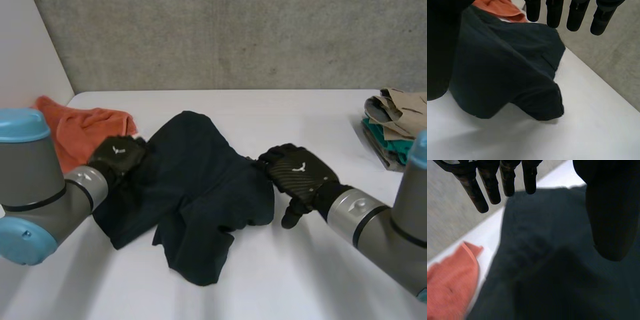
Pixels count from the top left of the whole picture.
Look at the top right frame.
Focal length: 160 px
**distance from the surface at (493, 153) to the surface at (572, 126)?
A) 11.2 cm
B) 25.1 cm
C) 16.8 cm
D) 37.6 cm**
C)

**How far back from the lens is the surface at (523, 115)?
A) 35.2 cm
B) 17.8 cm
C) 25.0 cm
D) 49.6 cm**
C)

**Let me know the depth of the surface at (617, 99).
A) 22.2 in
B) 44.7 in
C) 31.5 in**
A)

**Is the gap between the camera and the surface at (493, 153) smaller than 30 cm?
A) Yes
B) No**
A)

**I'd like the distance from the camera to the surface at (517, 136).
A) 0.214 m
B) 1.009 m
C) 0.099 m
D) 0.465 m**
A)

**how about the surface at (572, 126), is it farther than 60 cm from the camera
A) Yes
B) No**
B)

